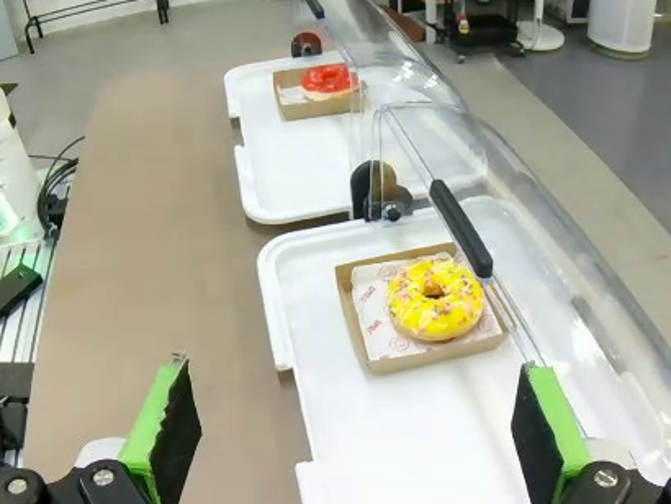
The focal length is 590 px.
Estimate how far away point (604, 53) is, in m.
3.069
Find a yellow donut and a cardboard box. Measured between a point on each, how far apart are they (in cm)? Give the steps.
Yellow donut: at (434, 298), depth ~ 56.4 cm
Cardboard box: at (463, 347), depth ~ 52.8 cm
Offset in the image plane ~ 4.7 cm
Depth offset = 56.4 - 52.8 = 3.6 cm
Straight-line distance = sqrt(offset in the image plane**2 + depth offset**2) = sqrt(4.7**2 + 3.6**2) = 5.9 cm
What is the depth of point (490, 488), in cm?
42.7
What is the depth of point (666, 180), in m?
2.101
